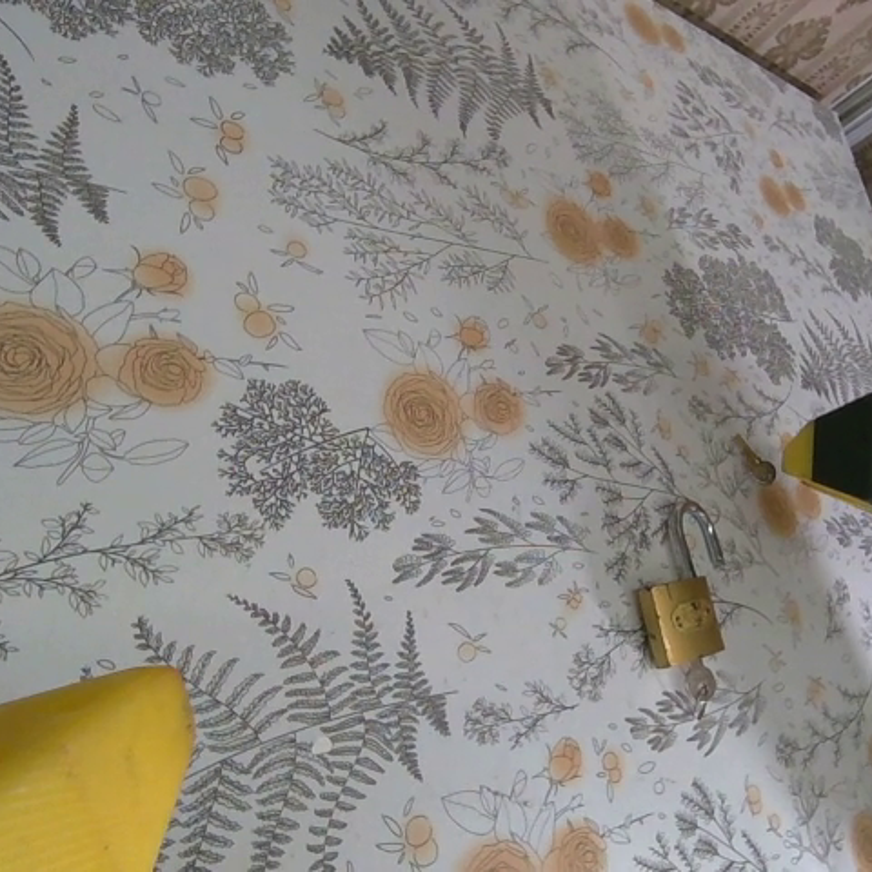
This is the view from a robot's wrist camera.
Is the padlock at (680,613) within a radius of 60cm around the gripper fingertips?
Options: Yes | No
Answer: Yes
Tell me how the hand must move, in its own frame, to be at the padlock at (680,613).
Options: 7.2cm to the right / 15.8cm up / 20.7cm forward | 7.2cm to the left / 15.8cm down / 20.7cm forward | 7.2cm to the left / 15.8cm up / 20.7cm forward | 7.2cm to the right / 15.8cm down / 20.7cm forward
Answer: 7.2cm to the right / 15.8cm down / 20.7cm forward
